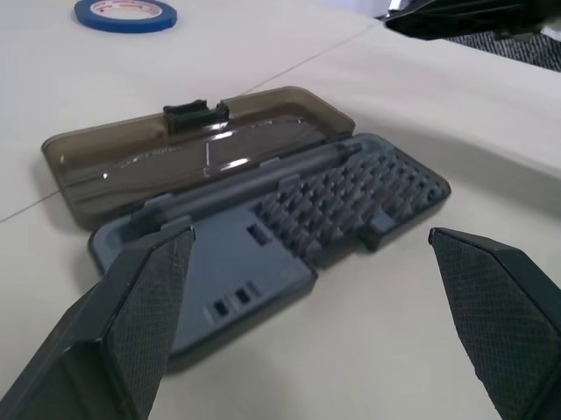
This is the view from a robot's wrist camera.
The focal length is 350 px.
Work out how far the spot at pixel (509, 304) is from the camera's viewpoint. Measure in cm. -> approx. 6.8 centimetres
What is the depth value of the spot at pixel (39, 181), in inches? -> approx. 8.3 inches
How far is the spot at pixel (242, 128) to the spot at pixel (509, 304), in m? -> approx. 0.246 metres
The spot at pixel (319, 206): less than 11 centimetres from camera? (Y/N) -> N
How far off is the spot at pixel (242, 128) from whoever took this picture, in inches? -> approx. 11.2 inches
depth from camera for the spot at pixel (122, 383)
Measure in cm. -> approx. 6.0 centimetres
